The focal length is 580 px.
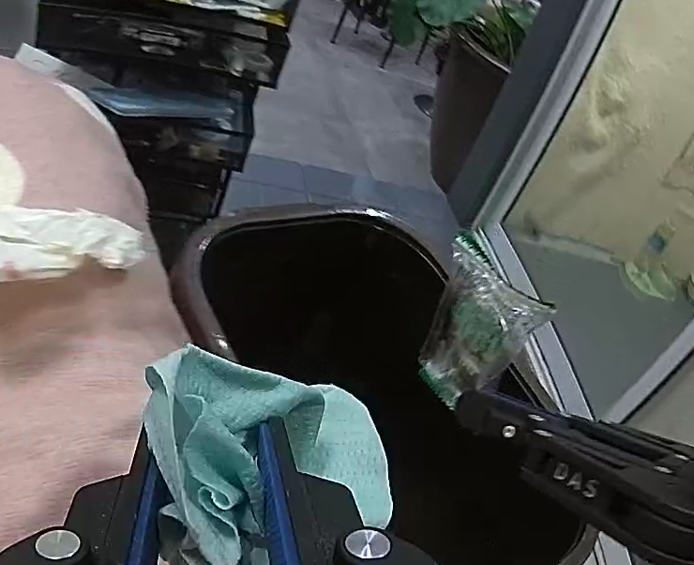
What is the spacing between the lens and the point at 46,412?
6.40 inches

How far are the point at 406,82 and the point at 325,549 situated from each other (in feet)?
10.770

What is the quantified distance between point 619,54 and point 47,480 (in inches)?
67.76

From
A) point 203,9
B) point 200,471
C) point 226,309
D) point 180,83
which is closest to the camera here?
point 200,471

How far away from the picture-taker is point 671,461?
0.567 ft

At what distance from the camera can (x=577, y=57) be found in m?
1.432

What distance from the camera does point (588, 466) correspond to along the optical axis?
0.161 metres

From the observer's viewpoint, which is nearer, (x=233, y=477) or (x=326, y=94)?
(x=233, y=477)

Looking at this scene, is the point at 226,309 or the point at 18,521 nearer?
the point at 18,521

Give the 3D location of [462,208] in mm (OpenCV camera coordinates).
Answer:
(384, -236, 1853)

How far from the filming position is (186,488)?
0.315 feet

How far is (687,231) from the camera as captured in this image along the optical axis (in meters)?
1.990

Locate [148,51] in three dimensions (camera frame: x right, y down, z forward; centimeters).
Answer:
(-23.2, -28.7, 63.7)

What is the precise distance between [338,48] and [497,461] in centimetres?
314.2

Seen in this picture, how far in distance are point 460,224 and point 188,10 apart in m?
1.362

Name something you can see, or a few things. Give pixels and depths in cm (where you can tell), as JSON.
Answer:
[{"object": "clear wrapper", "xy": [481, 332]}, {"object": "teal rag", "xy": [218, 481], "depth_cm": 10.1}, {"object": "bin", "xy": [214, 262]}]

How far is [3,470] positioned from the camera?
0.142 metres

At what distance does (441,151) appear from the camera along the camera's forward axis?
2229 millimetres
